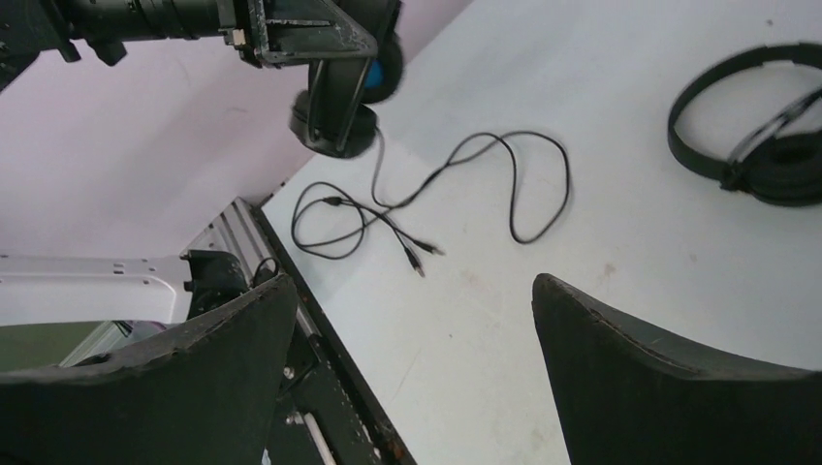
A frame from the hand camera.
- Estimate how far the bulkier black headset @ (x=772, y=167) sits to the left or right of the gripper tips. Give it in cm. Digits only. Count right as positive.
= 29.9
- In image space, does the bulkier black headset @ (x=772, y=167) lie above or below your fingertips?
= above
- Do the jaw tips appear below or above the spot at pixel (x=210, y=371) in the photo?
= above
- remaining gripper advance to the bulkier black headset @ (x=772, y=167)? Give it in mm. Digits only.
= 180
